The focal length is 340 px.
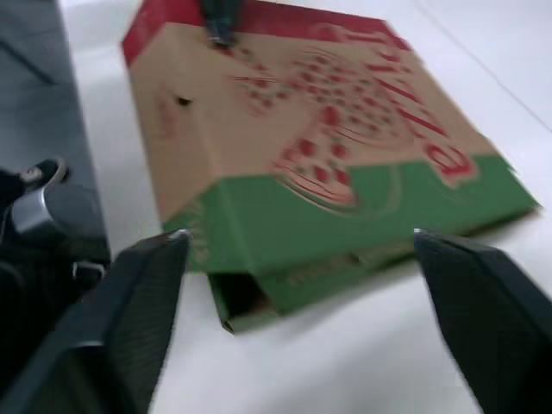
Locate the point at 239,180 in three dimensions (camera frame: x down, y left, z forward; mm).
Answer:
(-13, 18, 163)

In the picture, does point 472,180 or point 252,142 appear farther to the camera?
point 472,180

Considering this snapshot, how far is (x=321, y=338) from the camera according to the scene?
21.7 cm

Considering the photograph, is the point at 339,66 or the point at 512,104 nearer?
the point at 339,66

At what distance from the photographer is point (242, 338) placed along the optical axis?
0.716 ft

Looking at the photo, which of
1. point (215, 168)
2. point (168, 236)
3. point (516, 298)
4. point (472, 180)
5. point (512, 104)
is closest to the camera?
point (516, 298)

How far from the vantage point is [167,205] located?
0.192 m

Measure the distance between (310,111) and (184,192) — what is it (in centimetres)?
9.4

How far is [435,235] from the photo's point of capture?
93 mm

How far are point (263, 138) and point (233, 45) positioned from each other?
73 mm

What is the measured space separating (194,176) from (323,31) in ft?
0.572

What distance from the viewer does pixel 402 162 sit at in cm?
22.0

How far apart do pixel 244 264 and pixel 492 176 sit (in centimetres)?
20.6

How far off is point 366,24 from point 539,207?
207 mm

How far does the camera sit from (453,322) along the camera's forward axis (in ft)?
0.266

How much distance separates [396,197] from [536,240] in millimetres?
145

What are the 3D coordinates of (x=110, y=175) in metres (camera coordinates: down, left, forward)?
(-0.028, 0.139, 0.280)

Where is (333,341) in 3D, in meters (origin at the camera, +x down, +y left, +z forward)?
(0.086, -0.036, 0.216)

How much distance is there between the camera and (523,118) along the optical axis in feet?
1.050

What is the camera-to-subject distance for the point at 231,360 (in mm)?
212

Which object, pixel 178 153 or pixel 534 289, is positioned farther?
pixel 178 153

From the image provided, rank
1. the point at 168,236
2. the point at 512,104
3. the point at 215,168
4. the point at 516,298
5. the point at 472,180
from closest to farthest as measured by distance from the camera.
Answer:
1. the point at 516,298
2. the point at 168,236
3. the point at 215,168
4. the point at 472,180
5. the point at 512,104

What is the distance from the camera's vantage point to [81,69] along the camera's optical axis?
33.4cm
